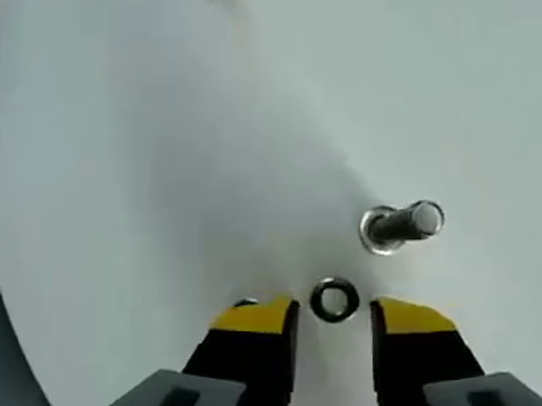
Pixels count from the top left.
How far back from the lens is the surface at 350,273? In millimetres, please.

roughly 127 mm

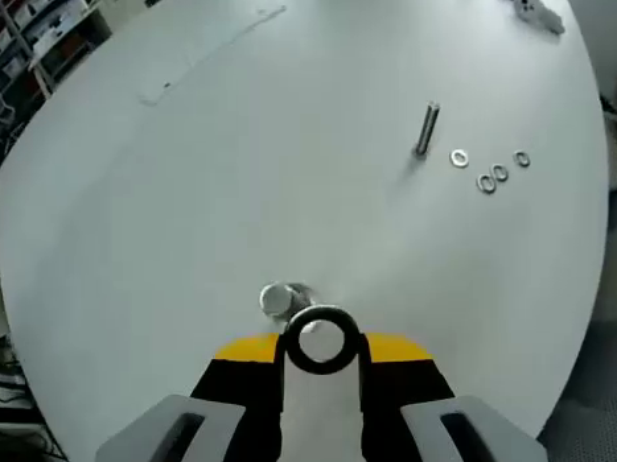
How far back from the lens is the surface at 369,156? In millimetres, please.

roughly 244 mm

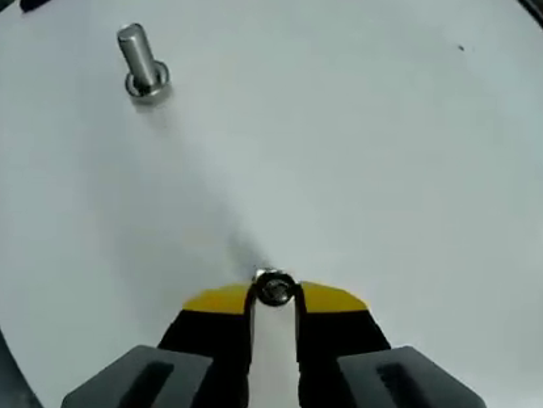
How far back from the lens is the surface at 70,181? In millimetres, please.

roughly 172 mm

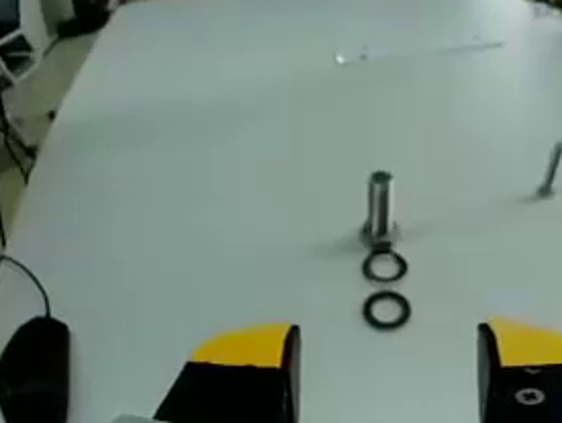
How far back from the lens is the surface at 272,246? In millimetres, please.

roughly 373 mm

